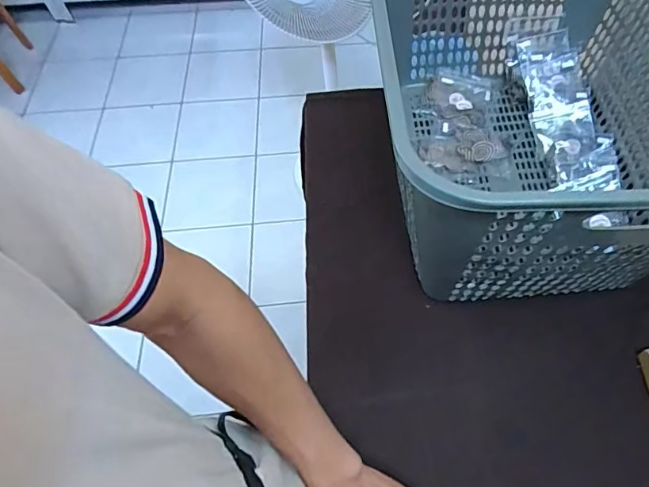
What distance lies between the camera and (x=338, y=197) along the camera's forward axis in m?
0.788

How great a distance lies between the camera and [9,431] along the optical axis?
0.207 m

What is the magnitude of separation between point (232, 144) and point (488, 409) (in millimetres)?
1636

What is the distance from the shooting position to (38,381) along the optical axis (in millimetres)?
229

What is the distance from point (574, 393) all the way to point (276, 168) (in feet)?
4.956

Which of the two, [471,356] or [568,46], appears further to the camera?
[568,46]

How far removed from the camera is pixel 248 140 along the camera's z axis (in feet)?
6.622

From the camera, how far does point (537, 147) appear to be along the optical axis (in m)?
0.797

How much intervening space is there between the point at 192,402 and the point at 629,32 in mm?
785

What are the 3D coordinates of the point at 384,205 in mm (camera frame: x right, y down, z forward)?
(100, -61, 774)

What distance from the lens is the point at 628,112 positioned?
708 millimetres

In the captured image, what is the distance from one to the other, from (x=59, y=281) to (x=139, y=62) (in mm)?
2479

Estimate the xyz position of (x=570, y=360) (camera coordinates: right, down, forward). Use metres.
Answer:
(0.331, 0.156, 0.619)

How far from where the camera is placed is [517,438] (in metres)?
0.590

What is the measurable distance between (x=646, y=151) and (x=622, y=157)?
0.051 meters

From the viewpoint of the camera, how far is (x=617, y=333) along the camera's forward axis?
62.8 centimetres

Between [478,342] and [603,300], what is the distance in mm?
194

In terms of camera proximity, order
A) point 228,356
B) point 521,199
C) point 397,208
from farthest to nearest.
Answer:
point 397,208 → point 228,356 → point 521,199

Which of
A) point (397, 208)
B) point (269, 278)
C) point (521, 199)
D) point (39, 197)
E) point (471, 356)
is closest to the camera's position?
point (39, 197)

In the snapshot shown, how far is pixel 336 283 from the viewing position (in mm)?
732

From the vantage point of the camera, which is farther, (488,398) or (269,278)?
(269,278)

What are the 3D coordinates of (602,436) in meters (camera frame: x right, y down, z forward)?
(0.347, 0.240, 0.574)

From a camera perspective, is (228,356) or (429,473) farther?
(429,473)
